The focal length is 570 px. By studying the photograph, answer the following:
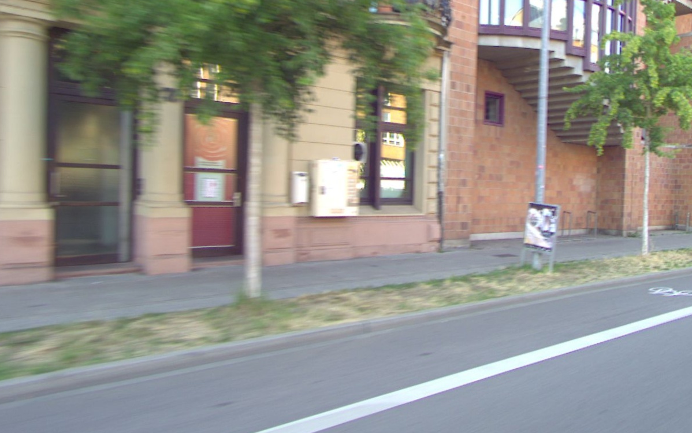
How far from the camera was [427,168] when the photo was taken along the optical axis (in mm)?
12533

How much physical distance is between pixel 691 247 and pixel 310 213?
10.6m

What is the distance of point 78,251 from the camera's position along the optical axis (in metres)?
9.05

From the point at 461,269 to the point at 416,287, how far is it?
192 cm

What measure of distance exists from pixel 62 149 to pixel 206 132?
2.25m

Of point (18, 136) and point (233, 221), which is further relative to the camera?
point (233, 221)

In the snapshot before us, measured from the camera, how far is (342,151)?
36.7ft

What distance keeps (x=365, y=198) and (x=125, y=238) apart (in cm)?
473

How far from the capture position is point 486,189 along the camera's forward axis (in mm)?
15493

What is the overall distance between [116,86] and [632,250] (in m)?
12.2

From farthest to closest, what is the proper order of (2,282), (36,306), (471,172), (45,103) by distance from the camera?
(471,172)
(45,103)
(2,282)
(36,306)

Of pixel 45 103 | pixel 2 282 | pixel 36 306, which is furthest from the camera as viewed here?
pixel 45 103

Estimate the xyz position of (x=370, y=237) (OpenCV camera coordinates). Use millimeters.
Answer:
(517, 418, 11665)

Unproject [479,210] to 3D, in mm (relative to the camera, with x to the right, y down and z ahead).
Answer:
(3664, -160, 15396)

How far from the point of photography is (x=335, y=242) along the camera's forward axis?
437 inches

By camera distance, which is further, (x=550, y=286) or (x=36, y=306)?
(x=550, y=286)

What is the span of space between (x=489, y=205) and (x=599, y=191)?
5.57 metres

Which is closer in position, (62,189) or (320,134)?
(62,189)

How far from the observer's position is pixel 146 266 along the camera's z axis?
29.6 feet

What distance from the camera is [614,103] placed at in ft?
39.4

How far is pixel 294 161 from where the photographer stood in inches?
416

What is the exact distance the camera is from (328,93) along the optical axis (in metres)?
10.8

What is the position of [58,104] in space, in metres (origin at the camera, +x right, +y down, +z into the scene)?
(-4.21, -1.59, 8.78)
